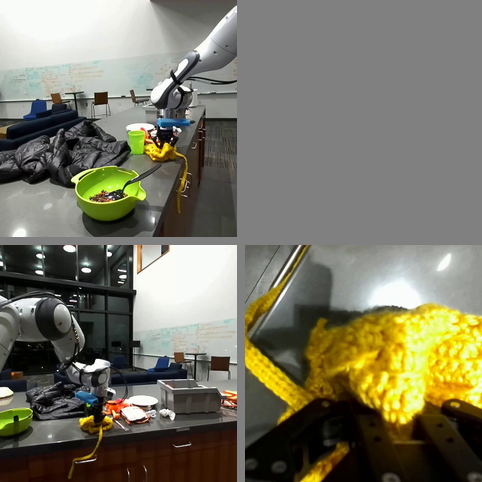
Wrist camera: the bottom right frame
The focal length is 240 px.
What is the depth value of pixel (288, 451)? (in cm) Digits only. 8.6
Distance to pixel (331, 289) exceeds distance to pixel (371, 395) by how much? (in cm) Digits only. 4.8
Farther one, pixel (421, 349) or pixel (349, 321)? pixel (349, 321)
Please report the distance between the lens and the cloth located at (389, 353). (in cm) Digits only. 12.2
